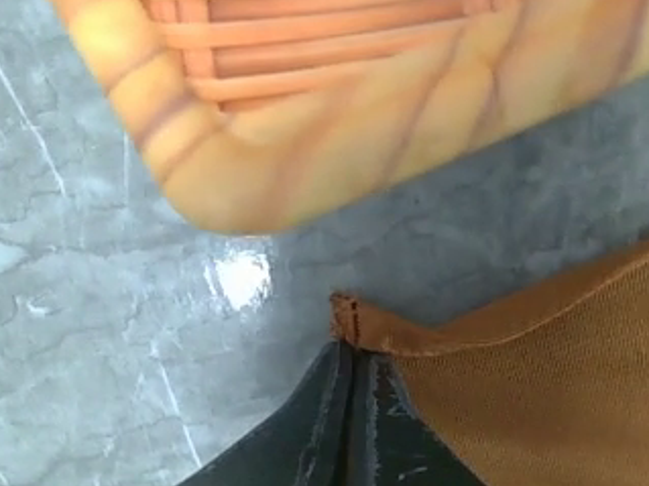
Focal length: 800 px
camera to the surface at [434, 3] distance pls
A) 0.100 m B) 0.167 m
A) 0.100 m
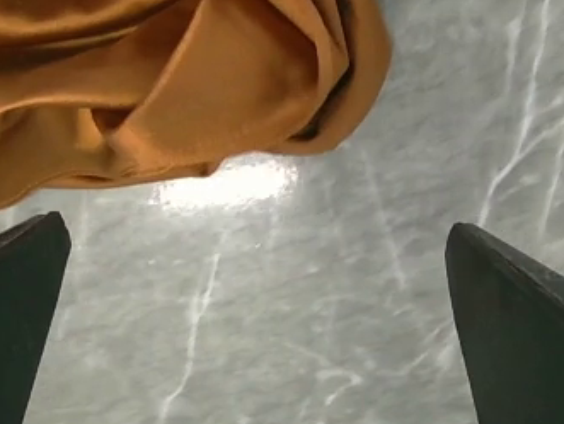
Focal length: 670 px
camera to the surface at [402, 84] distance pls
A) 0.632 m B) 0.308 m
B) 0.308 m
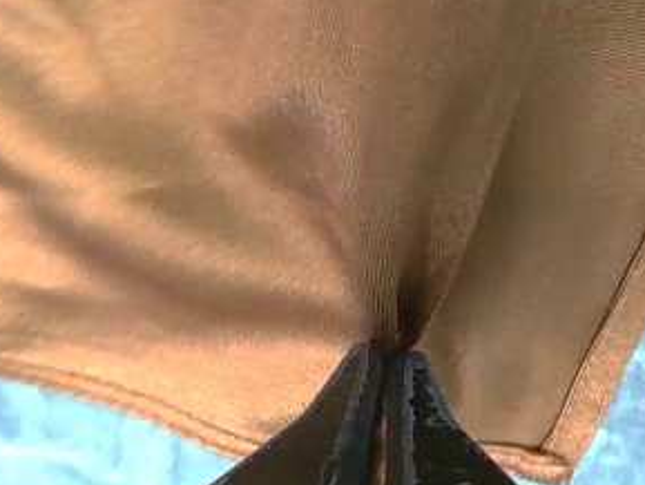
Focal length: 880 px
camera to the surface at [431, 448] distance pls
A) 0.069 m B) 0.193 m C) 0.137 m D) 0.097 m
D) 0.097 m
